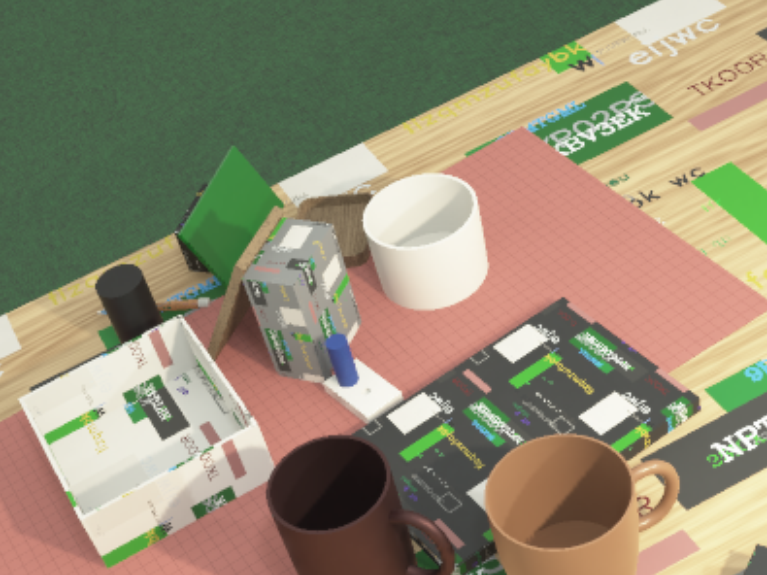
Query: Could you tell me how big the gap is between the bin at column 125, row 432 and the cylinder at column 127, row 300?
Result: 4.2 cm
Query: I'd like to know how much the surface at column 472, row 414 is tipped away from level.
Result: 0°
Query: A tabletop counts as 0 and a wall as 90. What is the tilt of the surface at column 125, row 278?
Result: 1°
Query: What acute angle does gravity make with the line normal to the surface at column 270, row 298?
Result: 90°
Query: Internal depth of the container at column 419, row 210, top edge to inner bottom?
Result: 6.4 cm
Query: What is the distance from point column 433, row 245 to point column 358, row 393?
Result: 13.8 cm
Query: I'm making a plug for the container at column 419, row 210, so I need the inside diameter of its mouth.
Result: 9.3 cm
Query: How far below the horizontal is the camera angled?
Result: 41°
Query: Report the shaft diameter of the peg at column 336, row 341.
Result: 1.8 cm
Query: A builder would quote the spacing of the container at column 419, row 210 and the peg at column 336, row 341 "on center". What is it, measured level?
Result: 14.9 cm
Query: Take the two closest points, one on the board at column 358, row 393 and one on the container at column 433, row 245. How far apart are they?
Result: 7.7 cm
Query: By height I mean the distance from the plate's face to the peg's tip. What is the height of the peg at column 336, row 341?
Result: 4.5 cm
